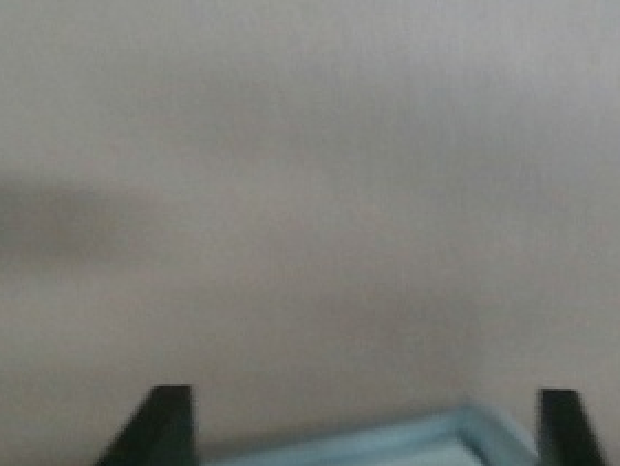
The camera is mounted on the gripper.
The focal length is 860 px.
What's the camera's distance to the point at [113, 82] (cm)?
It's roughly 26.0 cm from the lens.
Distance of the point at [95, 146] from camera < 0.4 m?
yes
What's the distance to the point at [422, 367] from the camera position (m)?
Close to 0.323 m.
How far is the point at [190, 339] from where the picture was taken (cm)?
I'd estimate 29.2 cm.
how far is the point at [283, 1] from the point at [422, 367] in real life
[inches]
5.7 in
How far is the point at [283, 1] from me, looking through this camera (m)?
About 0.266 m from the camera.
